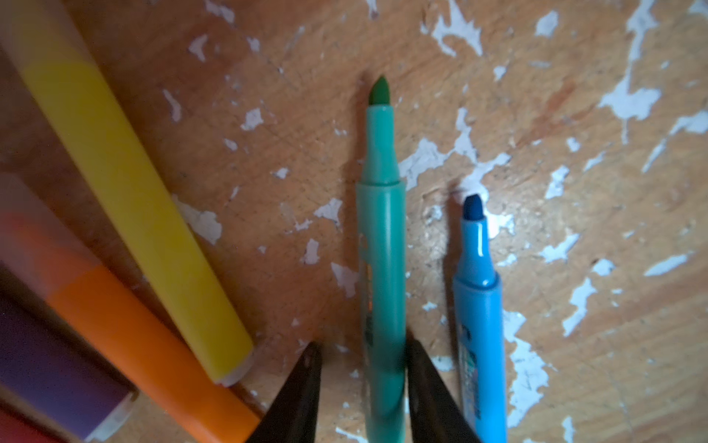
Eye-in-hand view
**Question:** which of the point at (205, 31) and the point at (239, 295) does the camera see from farther away
**Answer:** The point at (239, 295)

**Question:** Work out whether the point at (541, 387) or the point at (557, 75) is the more distant one.
**Answer:** The point at (541, 387)

**Question:** Please verify whether the lens is less than 4 cm from the point at (162, 399).
**Answer:** Nope

**Question:** Let me know the depth of the point at (621, 183).
**Answer:** 8.1 cm

**Question:** the depth at the point at (547, 83)?
**Answer:** 7.4 cm

**Question:** If you stretched a string from the point at (205, 31) straight to the point at (621, 183), how long would it be?
**Answer:** 13.5 cm

